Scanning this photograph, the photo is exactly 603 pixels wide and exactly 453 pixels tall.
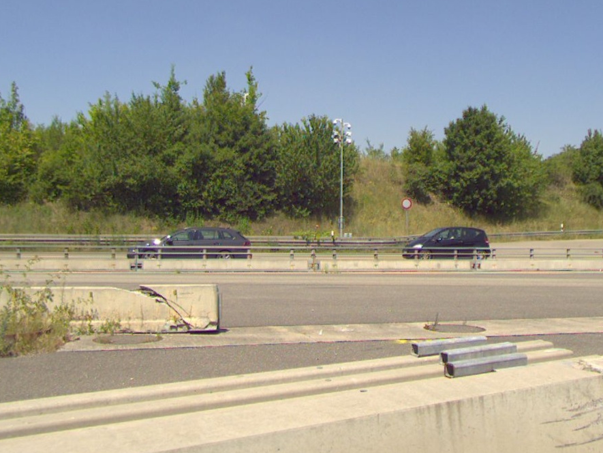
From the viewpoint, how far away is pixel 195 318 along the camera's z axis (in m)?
7.82

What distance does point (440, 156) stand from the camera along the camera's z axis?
194 feet

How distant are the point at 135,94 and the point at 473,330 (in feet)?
131

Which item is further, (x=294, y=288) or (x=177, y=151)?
(x=177, y=151)

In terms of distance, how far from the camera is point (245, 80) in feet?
197

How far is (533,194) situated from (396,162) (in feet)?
44.4

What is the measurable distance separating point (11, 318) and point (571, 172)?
6601 cm

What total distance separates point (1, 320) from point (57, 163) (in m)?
39.5

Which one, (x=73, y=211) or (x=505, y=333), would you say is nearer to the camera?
(x=505, y=333)

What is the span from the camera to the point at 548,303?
424 inches

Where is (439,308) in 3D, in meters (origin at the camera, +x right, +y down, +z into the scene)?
(2.09, 1.18, 10.27)

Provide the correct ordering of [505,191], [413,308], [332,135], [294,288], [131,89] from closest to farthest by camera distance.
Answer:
[413,308]
[294,288]
[332,135]
[131,89]
[505,191]

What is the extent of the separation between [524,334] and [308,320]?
8.68 ft

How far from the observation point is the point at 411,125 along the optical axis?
2351 inches

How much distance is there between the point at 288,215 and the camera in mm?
45629

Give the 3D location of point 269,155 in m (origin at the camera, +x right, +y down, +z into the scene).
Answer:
(-2.24, -4.77, 46.39)

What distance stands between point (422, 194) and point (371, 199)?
7.63 meters

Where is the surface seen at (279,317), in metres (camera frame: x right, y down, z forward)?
(-0.31, 1.17, 9.05)

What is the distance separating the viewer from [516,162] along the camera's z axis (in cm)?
6286

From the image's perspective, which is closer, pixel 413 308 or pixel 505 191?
pixel 413 308

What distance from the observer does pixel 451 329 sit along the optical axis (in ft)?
26.7

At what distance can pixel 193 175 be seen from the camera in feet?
144

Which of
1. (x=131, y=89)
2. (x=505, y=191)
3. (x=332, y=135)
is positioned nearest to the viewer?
(x=332, y=135)
